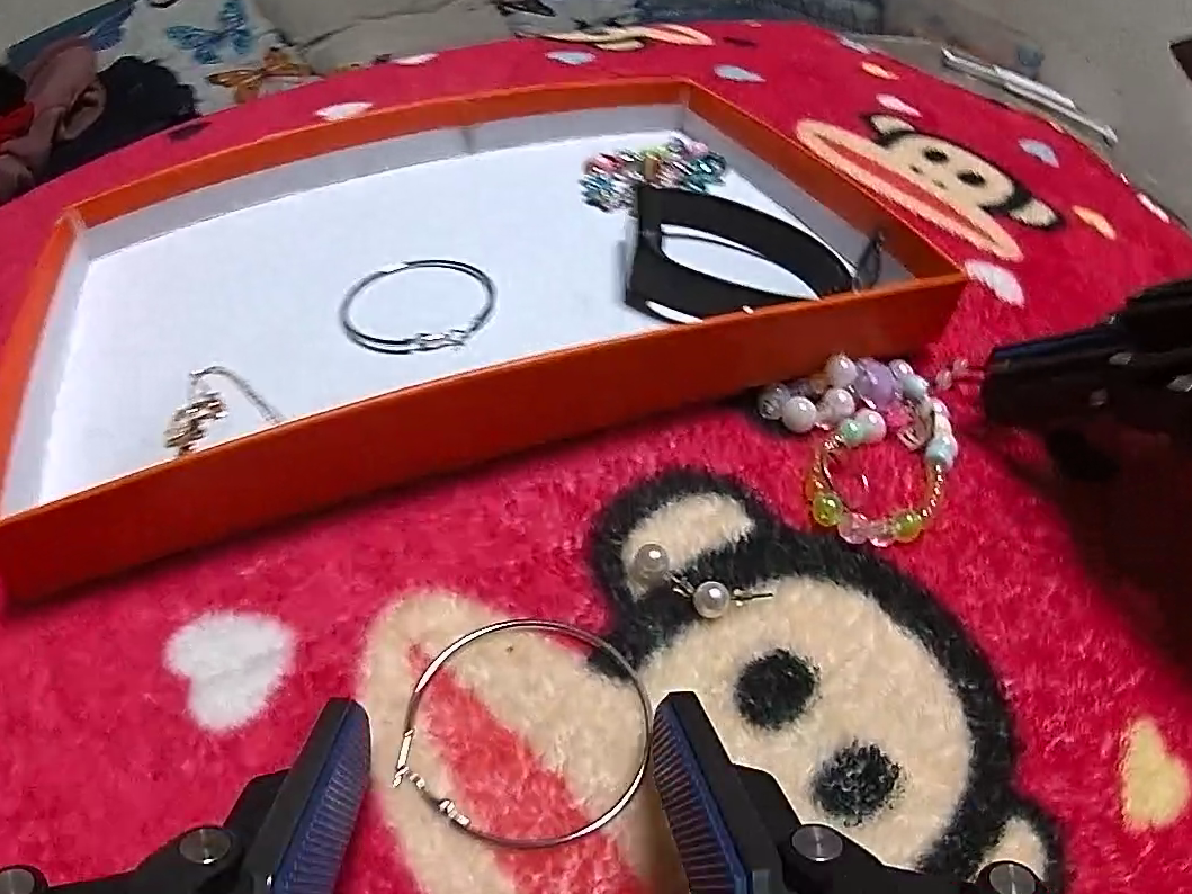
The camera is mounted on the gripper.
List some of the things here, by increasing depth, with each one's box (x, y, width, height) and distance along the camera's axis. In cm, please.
- pearl earring: [629, 542, 144, 78], 15.1 cm
- multicolored beaded jewelry: [758, 355, 206, 192], 18.1 cm
- gold chain jewelry: [163, 366, 120, 91], 18.5 cm
- black bangle: [625, 184, 257, 135], 20.0 cm
- multicolored beaded jewelry: [582, 135, 145, 77], 25.6 cm

